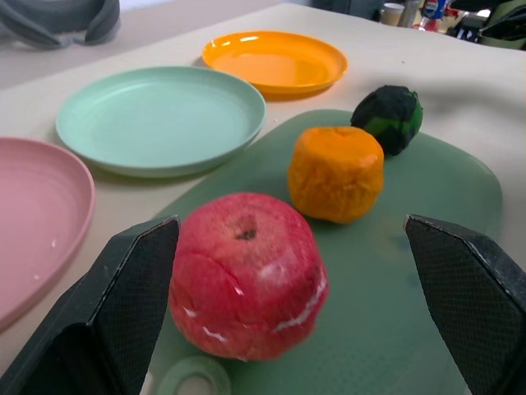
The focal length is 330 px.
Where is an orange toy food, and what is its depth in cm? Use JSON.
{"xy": [337, 162], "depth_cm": 19.9}
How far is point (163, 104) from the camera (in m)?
0.351
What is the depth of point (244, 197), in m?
0.154
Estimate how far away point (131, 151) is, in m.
0.287
